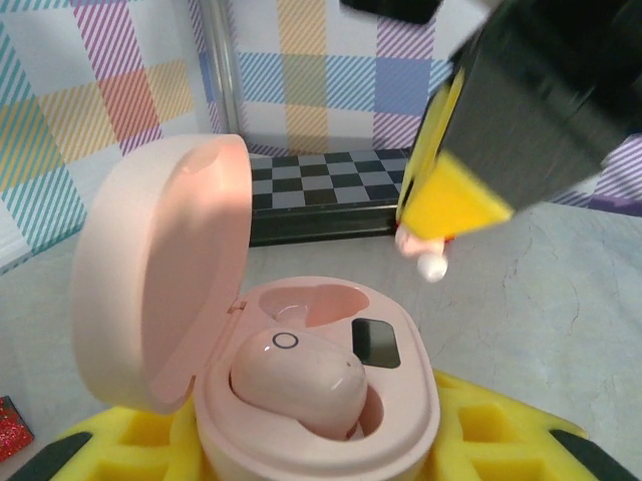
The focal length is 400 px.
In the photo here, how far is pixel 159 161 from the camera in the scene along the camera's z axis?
6.9 centimetres

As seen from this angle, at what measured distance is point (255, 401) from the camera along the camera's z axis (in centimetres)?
6.8

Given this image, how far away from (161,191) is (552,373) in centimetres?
35.3

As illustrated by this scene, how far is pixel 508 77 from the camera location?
0.421ft

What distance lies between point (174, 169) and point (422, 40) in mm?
619

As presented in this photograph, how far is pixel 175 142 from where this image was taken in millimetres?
76

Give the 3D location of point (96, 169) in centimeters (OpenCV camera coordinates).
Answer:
(-31.6, -10.4, 56.5)

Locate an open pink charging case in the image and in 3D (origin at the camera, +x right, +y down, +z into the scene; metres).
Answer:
(302, 401), at (-0.002, 0.027, 0.066)

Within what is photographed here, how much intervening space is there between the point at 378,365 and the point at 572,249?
47.0cm

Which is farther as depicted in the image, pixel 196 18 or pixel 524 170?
pixel 196 18

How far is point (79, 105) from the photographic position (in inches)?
20.65

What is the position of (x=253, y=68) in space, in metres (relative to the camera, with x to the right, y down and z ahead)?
(-0.115, -0.322, 0.729)

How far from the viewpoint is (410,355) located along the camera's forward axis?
0.083 m

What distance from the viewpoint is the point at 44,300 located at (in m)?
0.415

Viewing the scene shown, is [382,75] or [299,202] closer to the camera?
[299,202]

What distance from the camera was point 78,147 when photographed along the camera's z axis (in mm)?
534

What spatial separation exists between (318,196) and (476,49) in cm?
36.7

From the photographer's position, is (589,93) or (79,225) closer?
(589,93)
